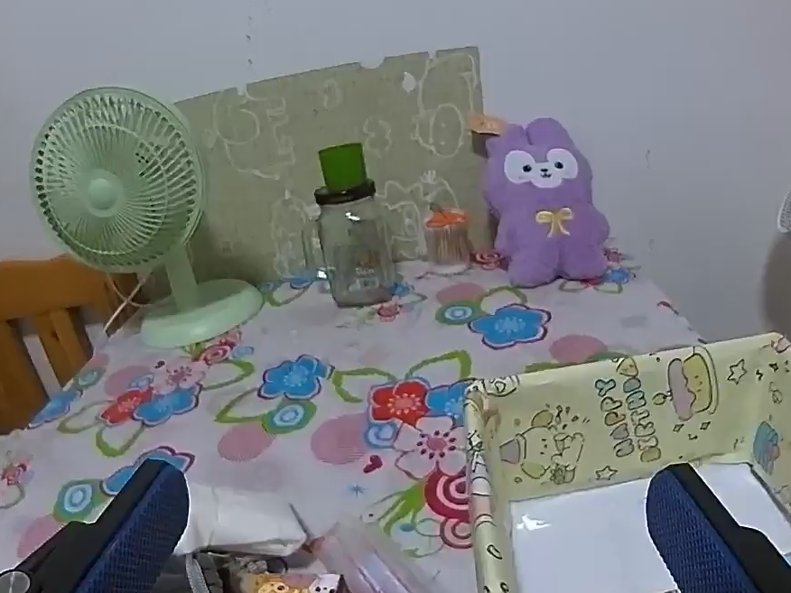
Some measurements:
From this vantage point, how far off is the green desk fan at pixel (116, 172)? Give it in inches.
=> The green desk fan at pixel (116, 172) sits about 19.9 in away.
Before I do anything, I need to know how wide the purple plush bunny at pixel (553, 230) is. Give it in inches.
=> Around 4.6 in, I'd say.
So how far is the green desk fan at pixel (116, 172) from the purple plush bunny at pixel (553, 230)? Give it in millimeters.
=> They're about 482 mm apart.
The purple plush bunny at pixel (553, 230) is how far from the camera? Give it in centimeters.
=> Somewhere near 61.4 cm.
